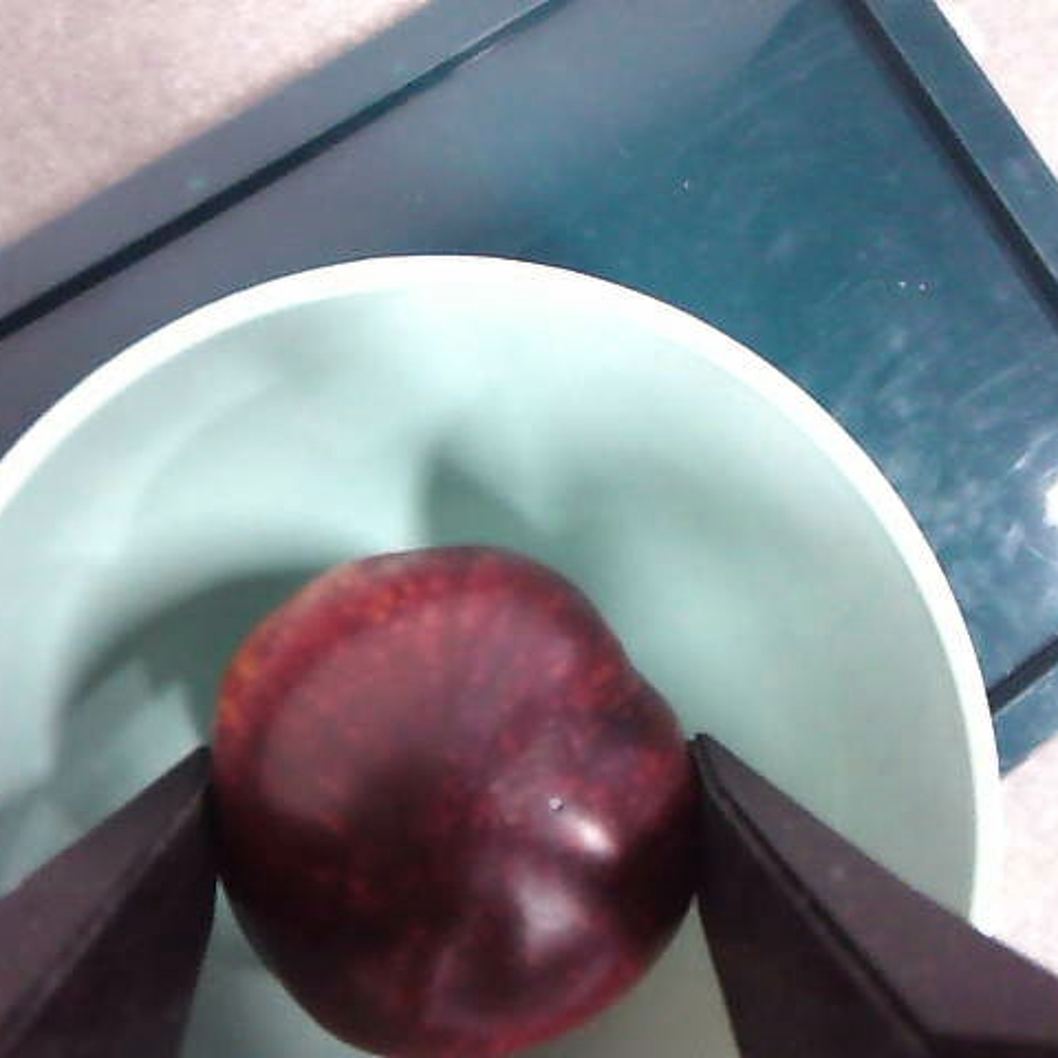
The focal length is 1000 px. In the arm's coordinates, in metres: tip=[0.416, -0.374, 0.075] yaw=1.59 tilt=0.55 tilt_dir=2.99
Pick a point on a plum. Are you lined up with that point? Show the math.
Plum: pixel (455, 794)
Going straight down, the gripper lands at: (467, 770)
Gap right in the picture ≈ -0.004 m
Gap up in the picture ≈ -0.001 m
Picture right, in the arm's axes = (cos(yaw), sin(yaw)) = (cos(1.59), sin(1.59)) = (-0.019, 1.000)
Picture up, in the arm's axes = (-sin(yaw), cos(yaw)) = (-1.000, -0.019)
Move = gap right · picture right + gap up · picture up = -0.004 · (-0.019, 1.000) + (-0.001) · (-1.000, -0.019) = (0.001, -0.004) m
New position = tip + move = (0.416, -0.374) + (0.001, -0.004) = (0.417, -0.378) m
Distance to move = √(0.001² + (-0.004)²) = 0.004 m
Lined up (within 0.02 m)? 0.004 < 0.02, so yes
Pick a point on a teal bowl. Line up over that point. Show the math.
Teal bowl: pixel (620, 441)
Going straight down, the gripper lands at: (467, 770)
Gap right in the picture ≈ 0.021 m
Gap up in the picture ≈ 0.043 m
Picture right, in the arm's axes = (cos(yaw), sin(yaw)) = (cos(1.59), sin(1.59)) = (-0.019, 1.000)
Picture up, in the arm's axes = (-sin(yaw), cos(yaw)) = (-1.000, -0.019)
Move = gap right · picture right + gap up · picture up = 0.021 · (-0.019, 1.000) + 0.043 · (-1.000, -0.019) = (-0.043, 0.020) m
New position = tip + move = (0.416, -0.374) + (-0.043, 0.020) = (0.373, -0.354) m
Distance to move = √((-0.043)² + 0.020²) = 0.047 m
Lined up to begin with (within 0.02 m)? 0.047 ≥ 0.02, so no
